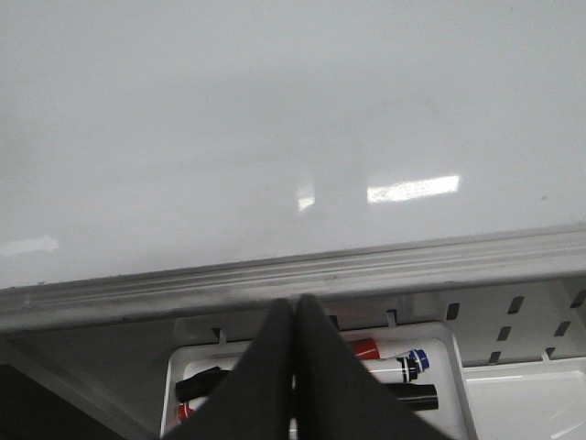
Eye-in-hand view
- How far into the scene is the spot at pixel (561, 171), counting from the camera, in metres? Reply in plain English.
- That's 0.170 meters.
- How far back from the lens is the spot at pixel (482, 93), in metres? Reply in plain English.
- 0.172 meters.
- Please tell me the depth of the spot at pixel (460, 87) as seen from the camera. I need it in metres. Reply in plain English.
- 0.173 meters.
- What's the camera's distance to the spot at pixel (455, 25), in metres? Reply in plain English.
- The camera is 0.172 meters from the spot at pixel (455, 25).
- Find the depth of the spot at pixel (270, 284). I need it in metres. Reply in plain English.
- It's about 0.184 meters away.
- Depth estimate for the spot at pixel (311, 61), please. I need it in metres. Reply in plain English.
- Depth: 0.179 meters.
